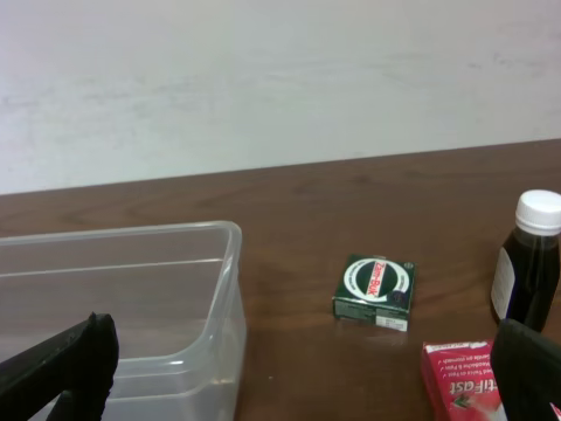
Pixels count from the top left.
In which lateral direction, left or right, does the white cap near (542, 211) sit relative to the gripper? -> right
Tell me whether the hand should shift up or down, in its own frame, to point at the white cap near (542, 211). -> down
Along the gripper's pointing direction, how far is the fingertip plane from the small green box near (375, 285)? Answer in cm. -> about 19.4 cm
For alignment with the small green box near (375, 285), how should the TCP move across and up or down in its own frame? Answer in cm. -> right 6.0 cm / down 12.2 cm
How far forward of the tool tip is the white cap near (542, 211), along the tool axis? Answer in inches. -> about 6.1 in
